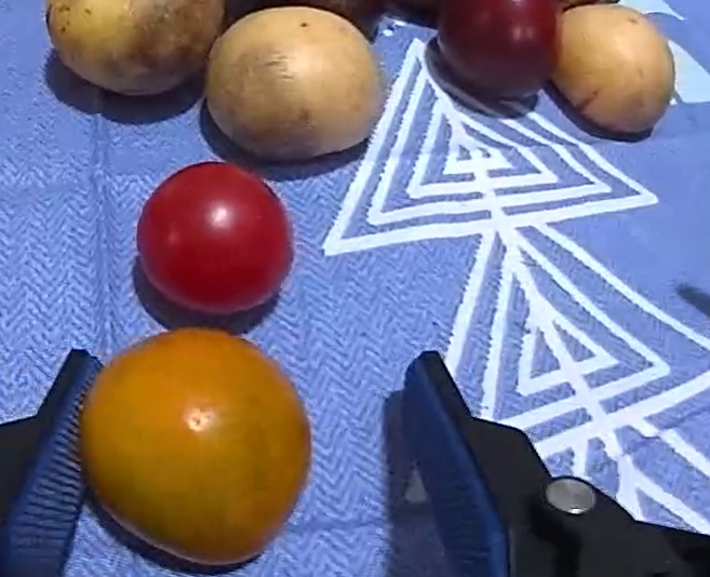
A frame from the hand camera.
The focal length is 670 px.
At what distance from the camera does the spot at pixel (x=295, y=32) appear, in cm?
Approx. 14.6cm

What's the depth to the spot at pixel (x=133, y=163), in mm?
Approx. 153mm

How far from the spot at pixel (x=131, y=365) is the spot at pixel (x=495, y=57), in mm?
Approx. 135mm

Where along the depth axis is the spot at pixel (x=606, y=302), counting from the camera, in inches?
Approx. 6.4in

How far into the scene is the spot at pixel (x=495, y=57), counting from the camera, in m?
Approx. 0.178m

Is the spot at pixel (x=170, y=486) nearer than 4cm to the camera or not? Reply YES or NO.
NO

